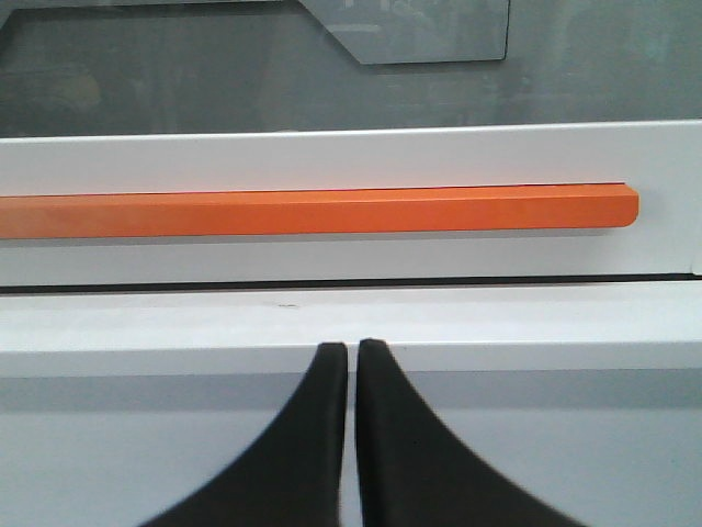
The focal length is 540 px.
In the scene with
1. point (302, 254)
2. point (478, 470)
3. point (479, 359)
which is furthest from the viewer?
point (302, 254)

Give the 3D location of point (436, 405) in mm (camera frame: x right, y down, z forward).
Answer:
(53, 104, 354)

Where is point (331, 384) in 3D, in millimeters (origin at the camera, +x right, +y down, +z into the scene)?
(-4, 24, 96)

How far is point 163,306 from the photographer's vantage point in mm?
358

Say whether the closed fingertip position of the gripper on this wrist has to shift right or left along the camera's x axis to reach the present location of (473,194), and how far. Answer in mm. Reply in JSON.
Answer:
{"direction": "right", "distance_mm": 75}

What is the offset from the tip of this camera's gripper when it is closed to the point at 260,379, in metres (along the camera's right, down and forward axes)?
(-0.060, 0.054, 0.224)

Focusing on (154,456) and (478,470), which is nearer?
(478,470)

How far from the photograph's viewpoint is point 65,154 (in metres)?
0.345

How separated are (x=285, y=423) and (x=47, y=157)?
33.2 centimetres

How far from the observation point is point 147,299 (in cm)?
36.5

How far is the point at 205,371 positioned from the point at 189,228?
9.0cm

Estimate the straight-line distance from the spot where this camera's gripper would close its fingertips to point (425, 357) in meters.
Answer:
0.223

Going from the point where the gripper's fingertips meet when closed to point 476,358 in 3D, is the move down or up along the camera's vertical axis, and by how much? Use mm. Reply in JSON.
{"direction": "down", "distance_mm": 39}

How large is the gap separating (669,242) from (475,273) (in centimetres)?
12.8

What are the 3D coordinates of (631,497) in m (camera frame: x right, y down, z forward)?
(0.163, 0.148, 0.323)

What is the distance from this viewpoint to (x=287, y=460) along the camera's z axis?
0.072 m

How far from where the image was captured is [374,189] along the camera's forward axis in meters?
0.357

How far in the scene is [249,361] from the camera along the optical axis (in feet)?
1.100

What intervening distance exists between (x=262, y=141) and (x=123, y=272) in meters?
0.135

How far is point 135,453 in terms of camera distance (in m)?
0.368

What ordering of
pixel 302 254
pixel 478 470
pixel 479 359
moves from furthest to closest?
pixel 302 254 → pixel 479 359 → pixel 478 470

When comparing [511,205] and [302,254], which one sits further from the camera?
[302,254]

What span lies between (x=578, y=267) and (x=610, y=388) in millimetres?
80

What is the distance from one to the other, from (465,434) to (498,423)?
0.023m

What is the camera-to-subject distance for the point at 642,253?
0.366 metres

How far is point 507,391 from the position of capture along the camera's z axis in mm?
349

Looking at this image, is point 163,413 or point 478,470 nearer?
point 478,470
